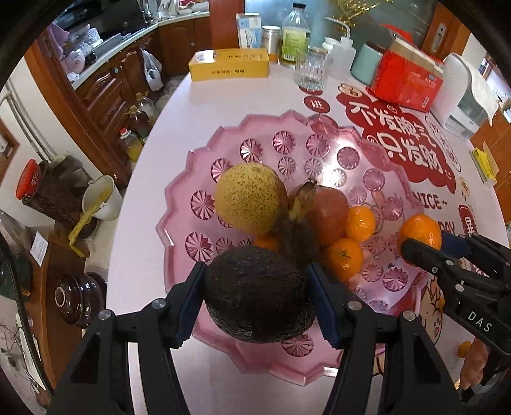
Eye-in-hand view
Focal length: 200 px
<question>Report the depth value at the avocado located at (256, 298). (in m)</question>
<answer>Estimated at 0.085 m.</answer>
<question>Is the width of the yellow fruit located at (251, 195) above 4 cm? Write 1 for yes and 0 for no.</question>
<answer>1</answer>
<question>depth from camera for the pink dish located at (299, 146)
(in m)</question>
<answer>The pink dish located at (299, 146) sits about 0.229 m away.</answer>
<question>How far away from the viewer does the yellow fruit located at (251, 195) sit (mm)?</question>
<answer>About 146 mm.</answer>
